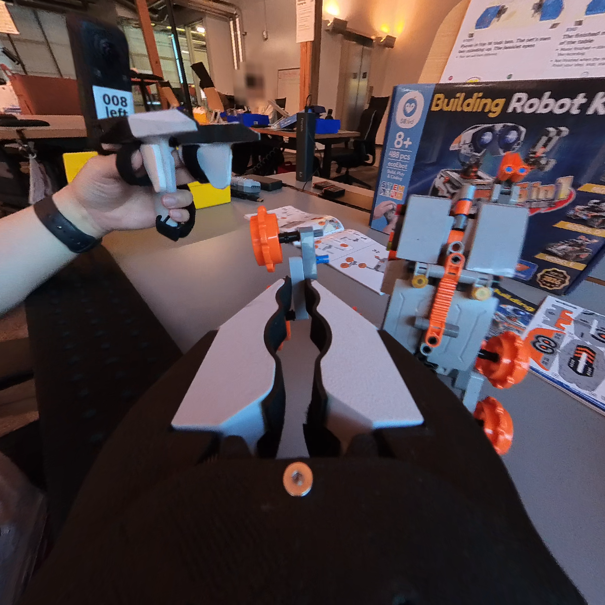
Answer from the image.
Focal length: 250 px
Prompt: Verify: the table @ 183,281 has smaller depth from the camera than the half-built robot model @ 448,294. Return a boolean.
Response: False

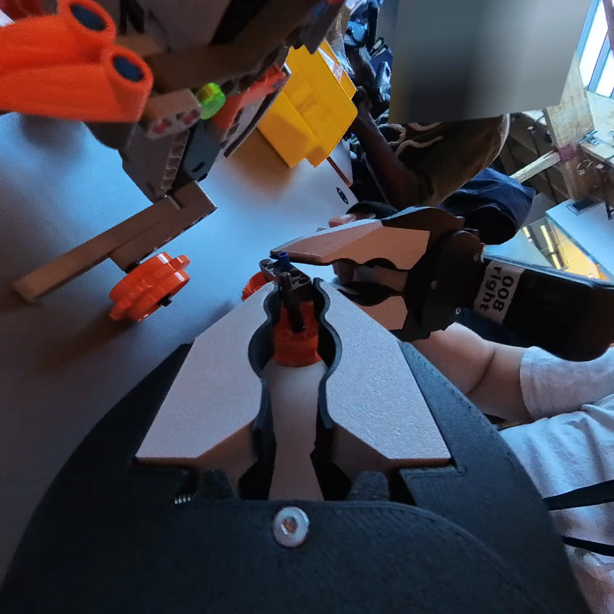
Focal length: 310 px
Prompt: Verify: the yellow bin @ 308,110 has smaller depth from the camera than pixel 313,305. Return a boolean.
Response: False

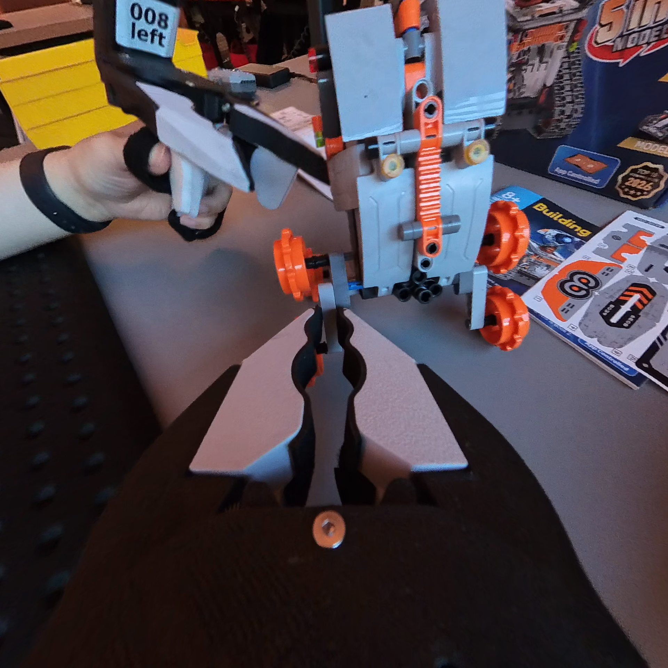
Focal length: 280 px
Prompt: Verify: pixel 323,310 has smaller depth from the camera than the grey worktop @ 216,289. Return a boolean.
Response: True

